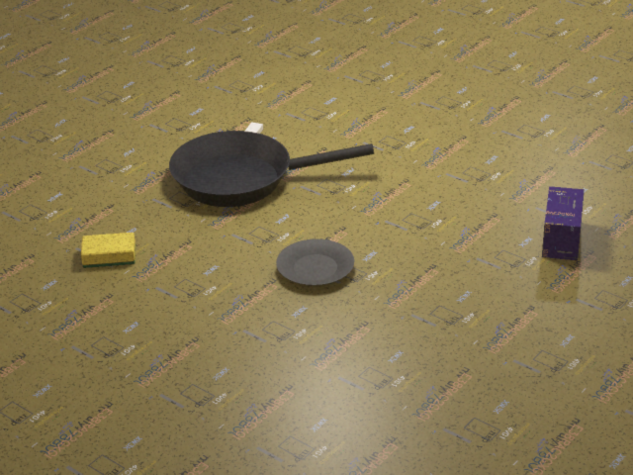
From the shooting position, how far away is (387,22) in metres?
3.379

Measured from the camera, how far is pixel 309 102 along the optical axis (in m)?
3.069

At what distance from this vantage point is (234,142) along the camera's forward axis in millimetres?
2890

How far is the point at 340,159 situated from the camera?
2781 millimetres

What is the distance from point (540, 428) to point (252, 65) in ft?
4.340

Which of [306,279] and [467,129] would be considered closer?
[306,279]

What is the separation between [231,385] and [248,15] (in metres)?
1.369

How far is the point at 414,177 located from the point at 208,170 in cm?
41.6

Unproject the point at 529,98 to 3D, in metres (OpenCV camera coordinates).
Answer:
(0.463, -0.302, 3.058)

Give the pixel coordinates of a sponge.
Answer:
(108, 249)

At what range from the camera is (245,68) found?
3204mm

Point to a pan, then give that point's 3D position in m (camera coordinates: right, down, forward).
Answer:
(241,166), at (-0.151, -0.143, 2.852)

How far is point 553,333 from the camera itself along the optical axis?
2393mm

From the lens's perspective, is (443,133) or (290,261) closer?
(290,261)

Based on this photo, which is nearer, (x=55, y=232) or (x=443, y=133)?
(x=55, y=232)

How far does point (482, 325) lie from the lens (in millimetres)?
2418

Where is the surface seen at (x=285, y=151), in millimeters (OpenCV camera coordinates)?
(-62, -171, 2821)

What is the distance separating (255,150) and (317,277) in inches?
17.46

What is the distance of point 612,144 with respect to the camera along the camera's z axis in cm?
289.0
